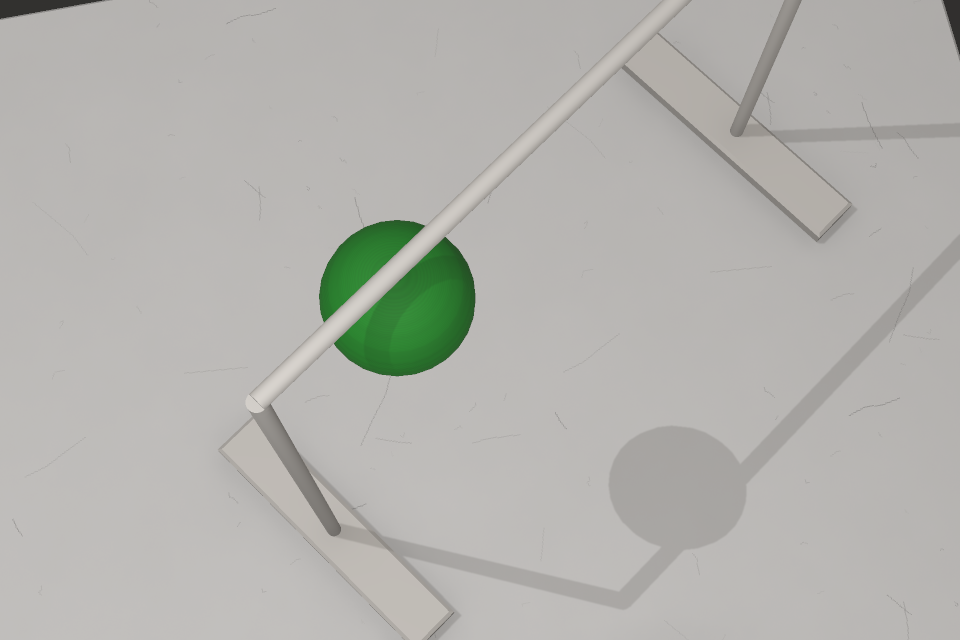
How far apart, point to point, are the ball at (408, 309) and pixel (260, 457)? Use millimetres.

335

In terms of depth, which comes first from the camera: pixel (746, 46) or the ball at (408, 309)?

ball at (408, 309)

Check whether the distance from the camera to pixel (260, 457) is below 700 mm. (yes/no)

no

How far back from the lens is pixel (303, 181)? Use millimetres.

956

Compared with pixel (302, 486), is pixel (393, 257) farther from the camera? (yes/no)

no

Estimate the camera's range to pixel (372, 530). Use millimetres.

891

